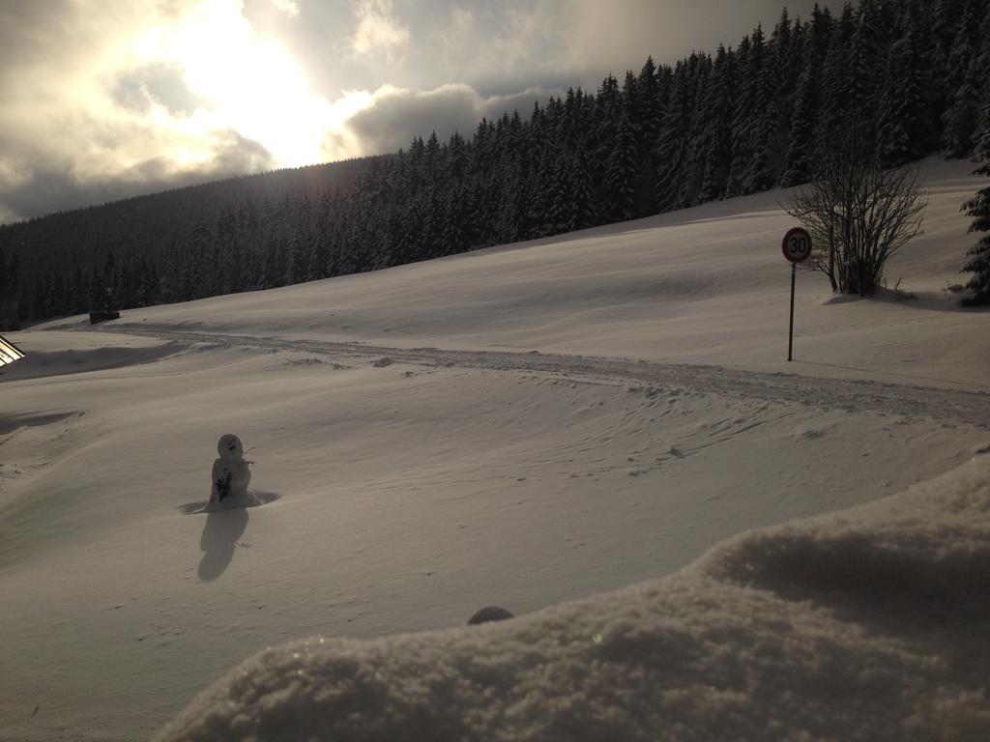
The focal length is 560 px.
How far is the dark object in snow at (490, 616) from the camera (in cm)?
167.7
